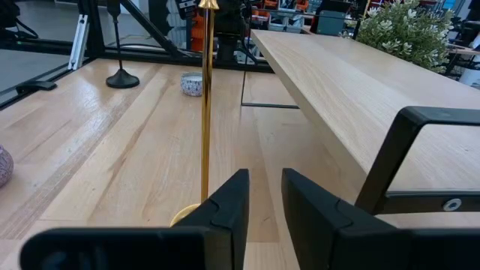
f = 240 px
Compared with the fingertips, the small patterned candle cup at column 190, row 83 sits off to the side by 11 cm left.
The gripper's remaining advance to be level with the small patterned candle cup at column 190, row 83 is 41 cm.
